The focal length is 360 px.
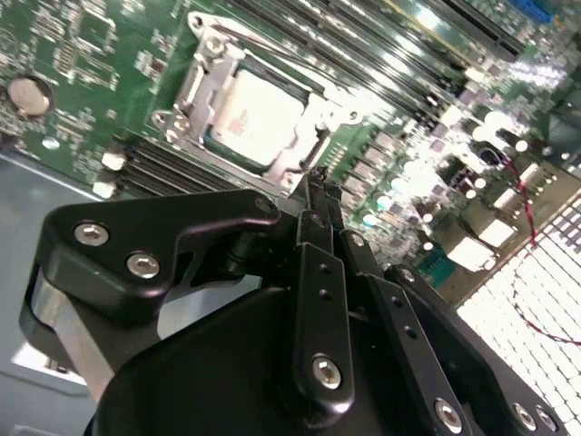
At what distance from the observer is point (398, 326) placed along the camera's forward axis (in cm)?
8.4

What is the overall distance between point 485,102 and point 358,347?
0.570ft

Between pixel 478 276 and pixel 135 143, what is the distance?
221 millimetres

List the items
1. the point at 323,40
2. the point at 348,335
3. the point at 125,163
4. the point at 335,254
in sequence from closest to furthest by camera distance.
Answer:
1. the point at 348,335
2. the point at 335,254
3. the point at 323,40
4. the point at 125,163

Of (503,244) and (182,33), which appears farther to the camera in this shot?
(503,244)

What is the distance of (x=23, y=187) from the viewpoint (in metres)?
0.214

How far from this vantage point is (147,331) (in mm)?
70

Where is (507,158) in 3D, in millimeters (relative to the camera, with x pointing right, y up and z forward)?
(120, 32, 195)

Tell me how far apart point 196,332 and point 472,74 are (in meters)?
0.173

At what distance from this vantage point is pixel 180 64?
18.9 cm

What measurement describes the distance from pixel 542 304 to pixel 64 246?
20.5 centimetres

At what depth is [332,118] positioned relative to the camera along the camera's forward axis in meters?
0.198

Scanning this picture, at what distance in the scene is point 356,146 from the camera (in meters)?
0.211

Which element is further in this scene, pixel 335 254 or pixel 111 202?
pixel 335 254

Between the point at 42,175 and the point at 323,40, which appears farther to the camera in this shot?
the point at 42,175

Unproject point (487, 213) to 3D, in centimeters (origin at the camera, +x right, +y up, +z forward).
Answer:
(11.7, 0.1, 21.1)

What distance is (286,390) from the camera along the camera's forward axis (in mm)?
62

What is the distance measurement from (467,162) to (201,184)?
6.41 inches

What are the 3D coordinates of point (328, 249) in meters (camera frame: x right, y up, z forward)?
(0.012, -0.010, 0.109)

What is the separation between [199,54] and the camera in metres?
0.182

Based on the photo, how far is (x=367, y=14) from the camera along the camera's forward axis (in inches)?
6.87

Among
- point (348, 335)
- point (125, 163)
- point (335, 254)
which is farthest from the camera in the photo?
point (125, 163)

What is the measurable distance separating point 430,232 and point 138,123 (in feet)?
0.641
